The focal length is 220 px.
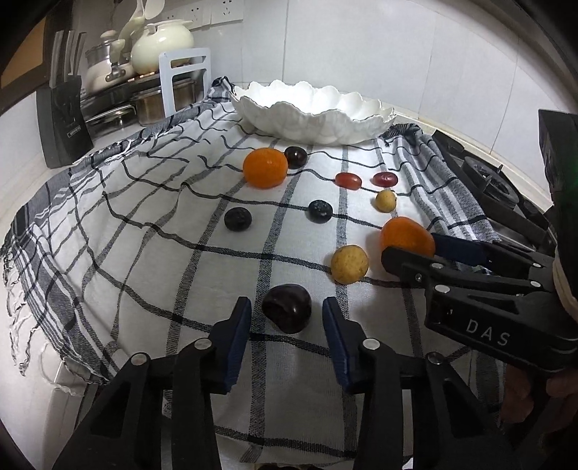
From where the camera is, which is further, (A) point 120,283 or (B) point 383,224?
(B) point 383,224

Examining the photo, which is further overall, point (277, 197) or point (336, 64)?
point (336, 64)

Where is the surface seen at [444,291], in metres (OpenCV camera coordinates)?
(0.068, 0.020, 0.077)

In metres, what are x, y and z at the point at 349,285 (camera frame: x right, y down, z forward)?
(0.044, 0.028, 0.150)

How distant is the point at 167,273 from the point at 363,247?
0.503 feet

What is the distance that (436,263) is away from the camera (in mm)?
105

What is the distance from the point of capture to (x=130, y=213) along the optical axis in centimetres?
18.8

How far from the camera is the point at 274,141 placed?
30.3 cm

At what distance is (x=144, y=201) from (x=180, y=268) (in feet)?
0.365

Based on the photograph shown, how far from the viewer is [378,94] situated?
0.401 meters

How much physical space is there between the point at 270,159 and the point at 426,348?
20.7 centimetres

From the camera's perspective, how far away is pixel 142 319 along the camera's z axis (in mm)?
118

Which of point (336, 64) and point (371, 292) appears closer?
point (371, 292)

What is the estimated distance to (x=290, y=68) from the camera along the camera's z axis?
402 millimetres

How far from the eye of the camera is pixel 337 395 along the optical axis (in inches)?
3.92

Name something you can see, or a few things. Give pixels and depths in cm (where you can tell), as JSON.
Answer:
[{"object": "checked cloth", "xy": [144, 253], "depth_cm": 15.1}, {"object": "knife block", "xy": [63, 119]}, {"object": "yellow longan", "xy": [349, 268], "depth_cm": 13.9}, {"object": "dark plum", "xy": [287, 312], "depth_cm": 11.4}, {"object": "white scalloped bowl", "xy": [310, 115], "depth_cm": 23.3}]

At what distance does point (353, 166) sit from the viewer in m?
0.270

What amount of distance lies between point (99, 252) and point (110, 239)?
1.9 cm
